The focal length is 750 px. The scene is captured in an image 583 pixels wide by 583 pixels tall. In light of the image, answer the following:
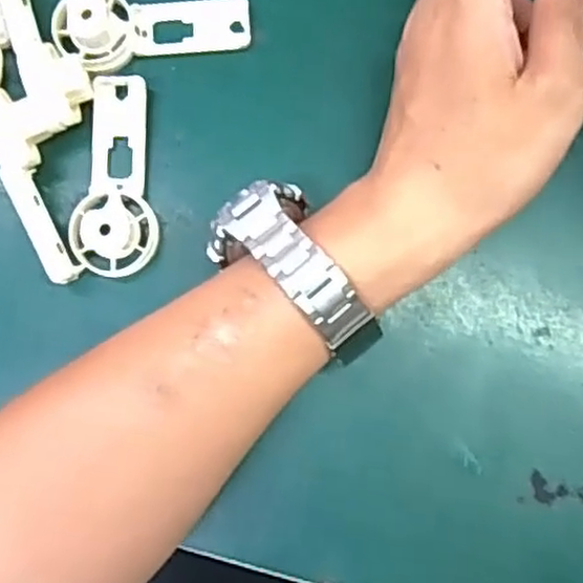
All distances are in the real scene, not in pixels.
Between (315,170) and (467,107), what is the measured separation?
0.096m

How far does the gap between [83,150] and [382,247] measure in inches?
6.01

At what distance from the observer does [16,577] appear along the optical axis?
0.271 metres

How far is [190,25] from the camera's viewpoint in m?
0.357

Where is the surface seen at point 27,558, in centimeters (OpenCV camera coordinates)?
(-9.5, 9.5, 27.3)

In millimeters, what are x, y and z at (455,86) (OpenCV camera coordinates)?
(62, -79, 285)

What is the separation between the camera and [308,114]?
36.0 centimetres

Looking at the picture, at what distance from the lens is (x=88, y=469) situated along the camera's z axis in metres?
0.279

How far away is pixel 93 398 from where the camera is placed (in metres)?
0.289

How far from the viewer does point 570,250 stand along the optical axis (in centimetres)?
35.1

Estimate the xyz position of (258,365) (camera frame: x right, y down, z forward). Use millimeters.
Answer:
(-13, 28, 288)

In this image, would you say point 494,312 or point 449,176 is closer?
point 449,176

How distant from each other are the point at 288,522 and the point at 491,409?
103 millimetres

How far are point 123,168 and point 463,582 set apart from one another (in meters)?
0.242

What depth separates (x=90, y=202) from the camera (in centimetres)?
33.9

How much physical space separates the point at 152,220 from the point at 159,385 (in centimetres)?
9.0

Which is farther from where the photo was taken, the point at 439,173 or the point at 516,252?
the point at 516,252

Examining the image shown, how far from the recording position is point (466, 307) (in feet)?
1.140

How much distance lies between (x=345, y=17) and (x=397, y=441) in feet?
0.662

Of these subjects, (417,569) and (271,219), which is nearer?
(271,219)

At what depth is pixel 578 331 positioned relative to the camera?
0.348 metres
